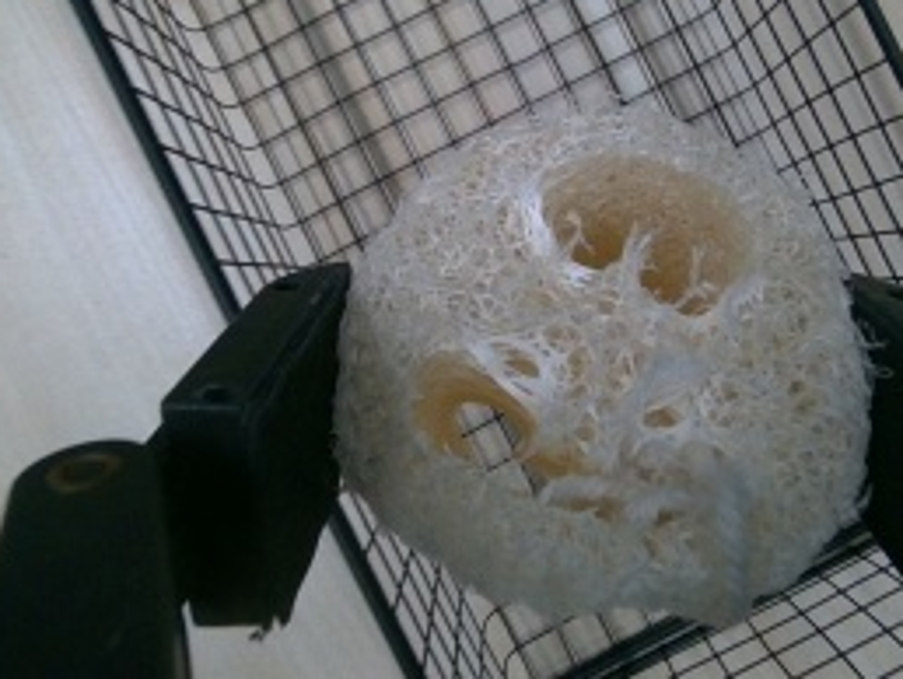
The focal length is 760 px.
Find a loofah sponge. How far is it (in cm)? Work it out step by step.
Pixel: (603, 386)
Opposite edges: (339, 350), (867, 374)
Apparent size = √((867 − 339)² + (374 − 350)²) = 529 px
Actual size ≈ 5.8 cm
Distance from the camera = focal length × actual size ÷ apparent size = 760 × 5.8 ÷ 529 = 8.3 cm
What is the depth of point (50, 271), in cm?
22.6
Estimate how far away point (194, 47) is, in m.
0.228
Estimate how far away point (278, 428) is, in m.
0.071
